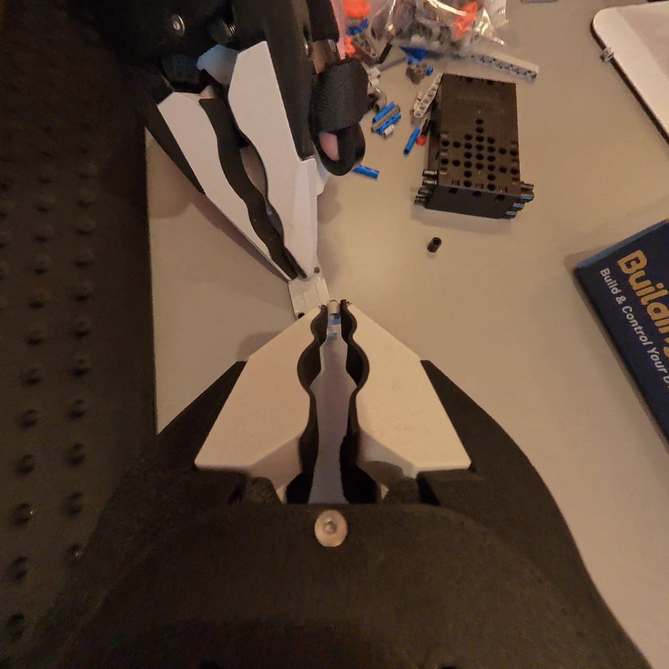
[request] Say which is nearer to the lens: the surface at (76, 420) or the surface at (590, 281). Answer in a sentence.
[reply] When the surface at (76, 420) and the surface at (590, 281) are compared by distance to the camera, the closer is the surface at (76, 420).
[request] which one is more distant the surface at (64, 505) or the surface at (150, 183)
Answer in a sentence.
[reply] Of the surface at (64, 505) and the surface at (150, 183), the more distant from the viewpoint is the surface at (150, 183).
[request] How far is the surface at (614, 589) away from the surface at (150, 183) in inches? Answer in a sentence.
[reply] The direct distance between the surface at (614, 589) and the surface at (150, 183) works out to 15.0 in.
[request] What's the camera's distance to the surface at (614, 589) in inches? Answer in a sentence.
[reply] Seen from the camera, the surface at (614, 589) lies at a depth of 5.9 in.
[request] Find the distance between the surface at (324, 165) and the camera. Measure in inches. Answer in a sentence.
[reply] The estimated depth of the surface at (324, 165) from the camera is 5.9 in.
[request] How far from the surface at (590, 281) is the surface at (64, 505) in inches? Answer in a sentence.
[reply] Going straight from the surface at (64, 505) to the surface at (590, 281) covers 12.8 in.
